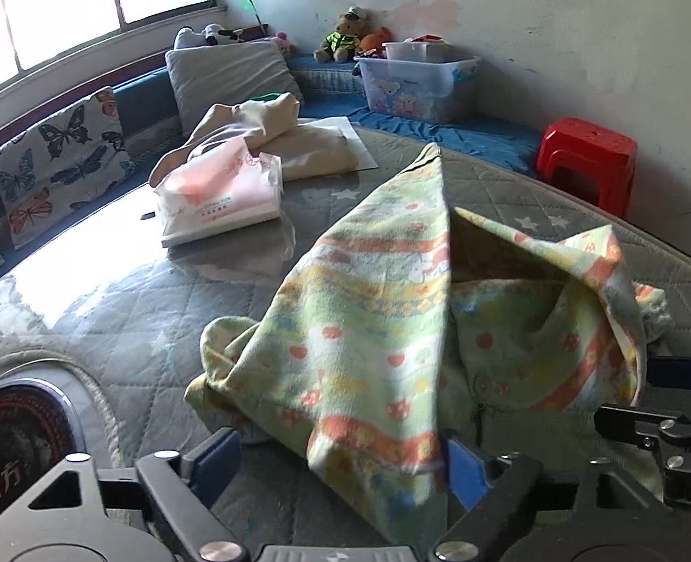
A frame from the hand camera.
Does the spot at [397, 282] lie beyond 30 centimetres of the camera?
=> No.
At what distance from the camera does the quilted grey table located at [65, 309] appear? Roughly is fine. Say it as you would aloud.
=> Thirty-two centimetres.
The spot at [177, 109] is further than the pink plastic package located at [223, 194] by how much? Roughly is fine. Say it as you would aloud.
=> One hundred thirty-one centimetres.
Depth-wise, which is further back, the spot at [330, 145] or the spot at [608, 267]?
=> The spot at [330, 145].
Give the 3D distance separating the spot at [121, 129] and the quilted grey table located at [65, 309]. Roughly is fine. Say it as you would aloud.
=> One hundred fifty-four centimetres.
